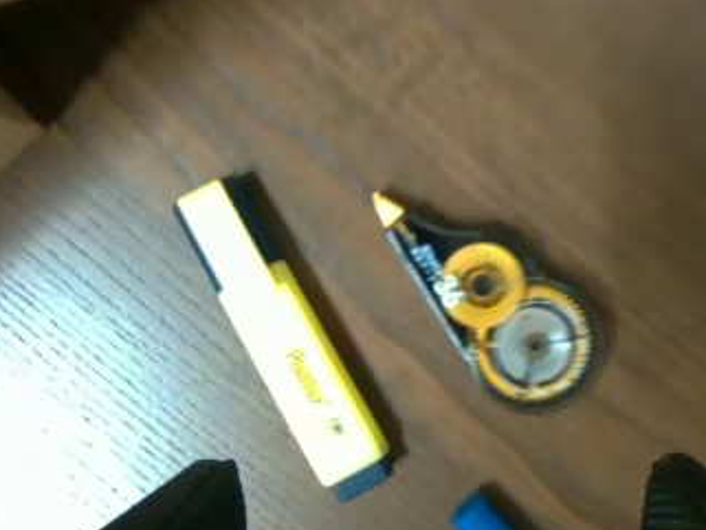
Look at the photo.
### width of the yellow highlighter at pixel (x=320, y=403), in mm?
25 mm.

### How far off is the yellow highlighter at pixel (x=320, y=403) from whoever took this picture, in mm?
238 mm.

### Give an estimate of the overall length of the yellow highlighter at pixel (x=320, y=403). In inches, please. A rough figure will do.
5 in.

